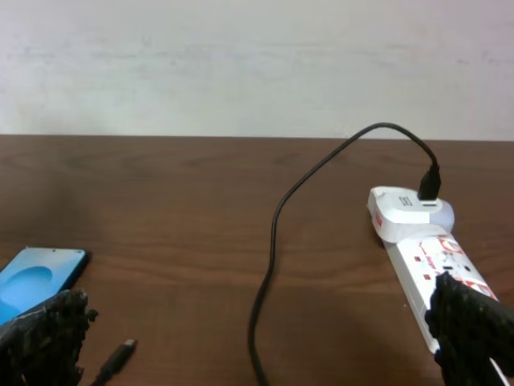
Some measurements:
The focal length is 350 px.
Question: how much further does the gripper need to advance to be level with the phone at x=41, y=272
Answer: Approx. 19.1 centimetres.

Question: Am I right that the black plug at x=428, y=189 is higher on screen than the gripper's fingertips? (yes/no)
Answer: Yes.

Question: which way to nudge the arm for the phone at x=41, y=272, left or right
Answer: Left.

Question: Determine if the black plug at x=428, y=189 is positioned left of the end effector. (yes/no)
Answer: No.

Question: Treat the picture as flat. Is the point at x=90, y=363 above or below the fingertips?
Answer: Below.

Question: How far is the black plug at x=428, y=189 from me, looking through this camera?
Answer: Approx. 31.8 centimetres.

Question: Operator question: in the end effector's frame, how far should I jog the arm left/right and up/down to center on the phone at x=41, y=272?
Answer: Left by 19.5 centimetres and down by 13.4 centimetres.

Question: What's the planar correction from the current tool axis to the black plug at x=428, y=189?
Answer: Right by 16.6 centimetres and down by 5.9 centimetres.

